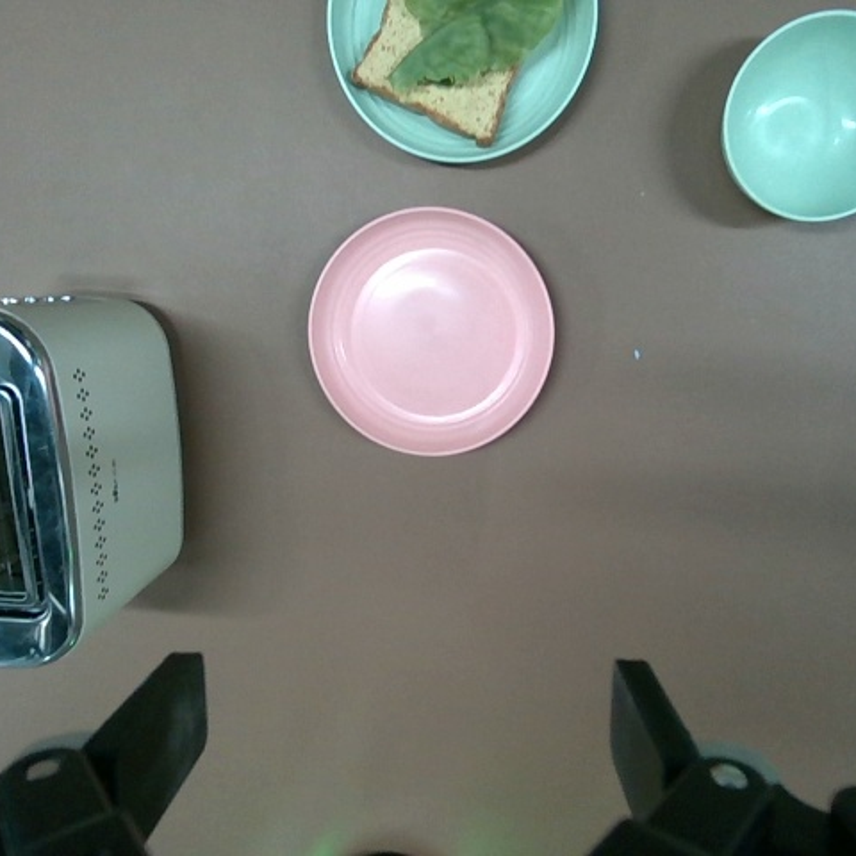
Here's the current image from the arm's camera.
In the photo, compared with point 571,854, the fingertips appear higher.
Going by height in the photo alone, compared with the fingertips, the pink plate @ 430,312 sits higher.
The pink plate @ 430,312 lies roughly 44 centimetres from the fingertips.
